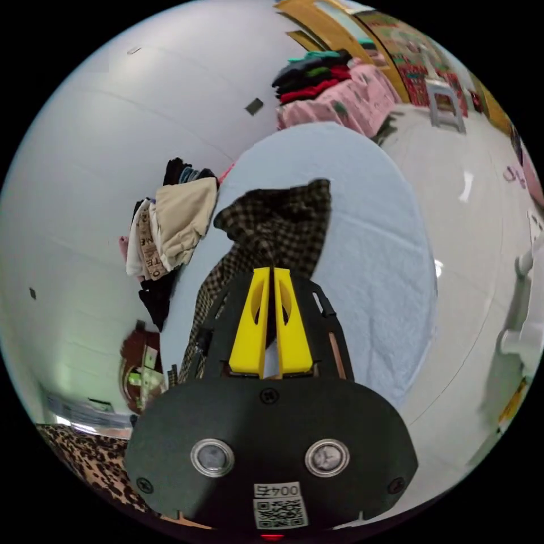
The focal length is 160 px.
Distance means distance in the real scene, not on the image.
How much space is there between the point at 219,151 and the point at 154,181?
0.670 metres

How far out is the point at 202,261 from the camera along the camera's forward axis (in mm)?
742

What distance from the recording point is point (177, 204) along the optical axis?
2.664ft

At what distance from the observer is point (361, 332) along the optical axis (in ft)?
0.646

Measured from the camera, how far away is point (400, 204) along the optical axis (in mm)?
196

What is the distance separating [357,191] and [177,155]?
1.586 m

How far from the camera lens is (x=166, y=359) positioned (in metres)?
0.844

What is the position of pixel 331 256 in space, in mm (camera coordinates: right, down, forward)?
(106, -39, 266)

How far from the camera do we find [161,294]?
41.25 inches

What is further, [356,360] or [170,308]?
[170,308]

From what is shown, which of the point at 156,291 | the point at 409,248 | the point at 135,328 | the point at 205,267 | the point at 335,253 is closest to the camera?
the point at 409,248

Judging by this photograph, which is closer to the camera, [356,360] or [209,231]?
[356,360]

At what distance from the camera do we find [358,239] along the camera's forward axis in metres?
0.237

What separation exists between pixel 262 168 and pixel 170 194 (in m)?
0.654

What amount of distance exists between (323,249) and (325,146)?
1.157ft

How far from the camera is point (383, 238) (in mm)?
208

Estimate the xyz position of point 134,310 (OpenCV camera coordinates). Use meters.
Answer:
(-1.654, 0.393, 1.456)

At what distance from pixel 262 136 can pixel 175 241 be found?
1392mm

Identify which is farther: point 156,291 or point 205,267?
point 156,291

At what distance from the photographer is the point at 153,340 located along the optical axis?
1628 mm

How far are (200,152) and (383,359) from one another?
178.5cm

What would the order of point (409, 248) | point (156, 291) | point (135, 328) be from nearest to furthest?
point (409, 248) < point (156, 291) < point (135, 328)

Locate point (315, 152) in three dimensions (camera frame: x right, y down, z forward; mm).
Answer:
(133, -383, 383)
